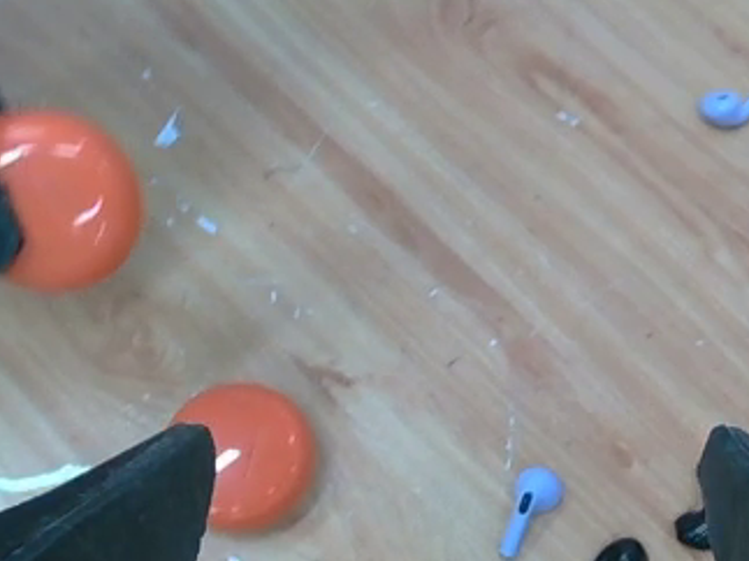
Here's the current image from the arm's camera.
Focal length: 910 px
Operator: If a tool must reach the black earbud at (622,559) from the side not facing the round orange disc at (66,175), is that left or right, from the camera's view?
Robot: right
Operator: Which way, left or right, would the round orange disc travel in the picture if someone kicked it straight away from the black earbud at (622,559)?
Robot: left
